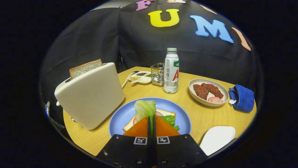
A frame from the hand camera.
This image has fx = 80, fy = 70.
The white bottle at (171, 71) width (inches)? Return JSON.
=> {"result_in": 2.2}
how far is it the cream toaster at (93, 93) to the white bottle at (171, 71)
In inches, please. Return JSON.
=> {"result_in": 10.5}
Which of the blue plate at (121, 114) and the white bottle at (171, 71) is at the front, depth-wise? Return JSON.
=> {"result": "blue plate"}
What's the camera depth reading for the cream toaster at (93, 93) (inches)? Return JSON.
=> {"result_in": 6.1}
